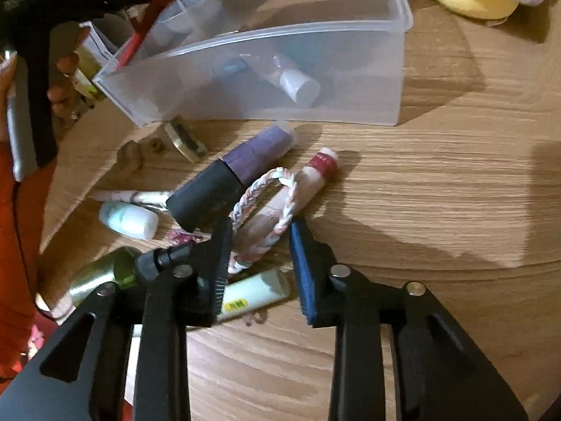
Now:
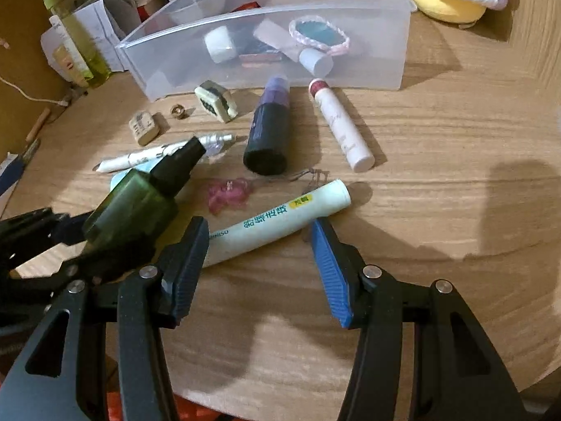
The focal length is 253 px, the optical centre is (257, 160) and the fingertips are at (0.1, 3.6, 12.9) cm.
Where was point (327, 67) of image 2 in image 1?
[312, 93]
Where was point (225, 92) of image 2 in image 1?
[192, 131]
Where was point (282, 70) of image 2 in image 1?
[262, 98]
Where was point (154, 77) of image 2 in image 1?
[138, 104]
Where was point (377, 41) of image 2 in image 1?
[368, 66]
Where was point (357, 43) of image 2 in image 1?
[346, 69]
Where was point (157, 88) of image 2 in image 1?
[142, 115]
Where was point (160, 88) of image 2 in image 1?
[145, 115]
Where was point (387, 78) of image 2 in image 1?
[379, 112]
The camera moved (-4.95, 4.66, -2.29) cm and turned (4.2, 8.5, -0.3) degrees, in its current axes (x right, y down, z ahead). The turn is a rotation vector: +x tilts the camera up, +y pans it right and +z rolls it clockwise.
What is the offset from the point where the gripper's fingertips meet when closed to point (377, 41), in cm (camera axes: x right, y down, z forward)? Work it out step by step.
In image 1: (368, 66)
Lens distortion: too large to triangulate
Estimated depth ≈ 14.8 cm
Right of the camera ≈ 8.4 cm
Down from the camera ≈ -8.3 cm
From the fingertips = (right, down, depth) - fingertips = (8.4, -8.3, 14.8) - (0.1, 3.6, 12.9) = (8.3, -11.9, 1.9) cm
If I closed now, would that point be between the fingertips? no
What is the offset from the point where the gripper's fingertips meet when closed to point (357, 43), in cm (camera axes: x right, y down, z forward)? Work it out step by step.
In image 1: (346, 69)
Lens distortion: too large to triangulate
Estimated depth ≈ 15.5 cm
Right of the camera ≈ 7.1 cm
Down from the camera ≈ -8.3 cm
From the fingertips = (right, down, depth) - fingertips = (7.1, -8.3, 15.5) - (0.1, 3.6, 12.9) = (7.0, -11.9, 2.6) cm
If I closed now, would that point be between the fingertips? no
